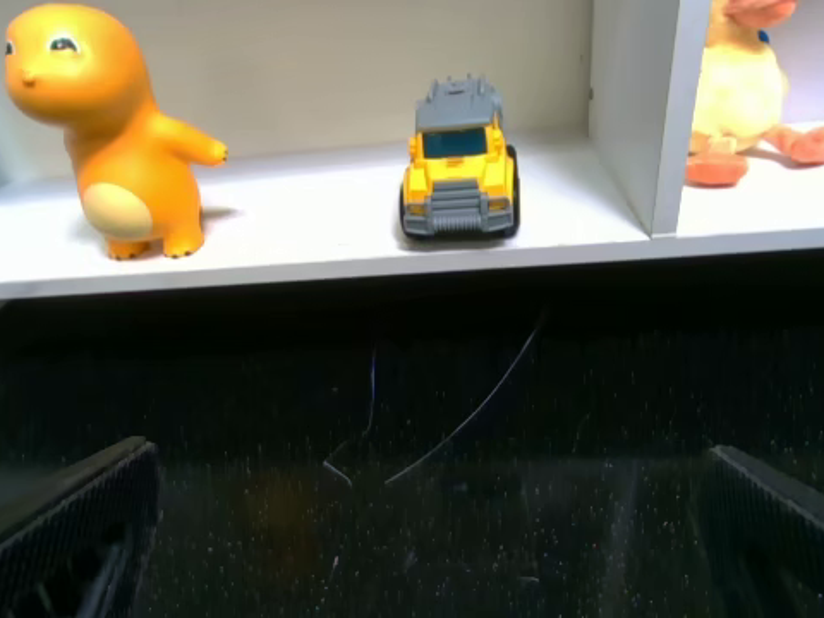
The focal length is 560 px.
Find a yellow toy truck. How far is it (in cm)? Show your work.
Location: (457, 158)
Endpoints: (408, 159), (513, 155)
Apparent span = √((513 − 408)² + (159 − 155)²) = 105 px
True span ≈ 5.4 cm
Distance = focal length × true span ÷ apparent span = 560 × 5.4 ÷ 105 = 28.8 cm
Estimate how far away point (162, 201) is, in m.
0.306
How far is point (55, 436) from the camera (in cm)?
36.0
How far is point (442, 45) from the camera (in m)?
0.413
